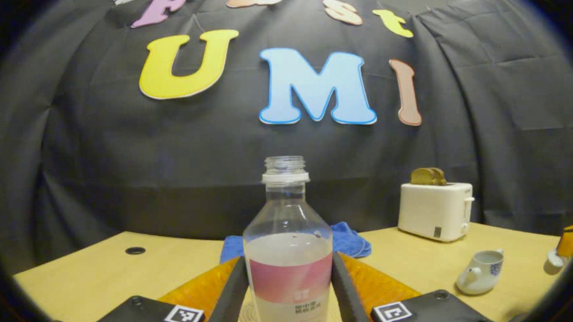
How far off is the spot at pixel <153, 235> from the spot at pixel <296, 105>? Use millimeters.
about 653 millimeters
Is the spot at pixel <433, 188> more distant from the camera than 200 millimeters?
yes
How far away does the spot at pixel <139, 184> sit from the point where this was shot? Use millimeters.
about 521 millimeters
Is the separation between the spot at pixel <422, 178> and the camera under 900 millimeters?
yes
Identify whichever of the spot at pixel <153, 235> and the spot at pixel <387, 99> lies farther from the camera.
the spot at pixel <387, 99>
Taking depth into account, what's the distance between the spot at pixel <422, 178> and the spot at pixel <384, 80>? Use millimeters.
about 431 millimeters
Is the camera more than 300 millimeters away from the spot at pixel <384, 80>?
yes
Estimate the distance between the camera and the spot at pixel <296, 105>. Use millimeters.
about 599 millimeters
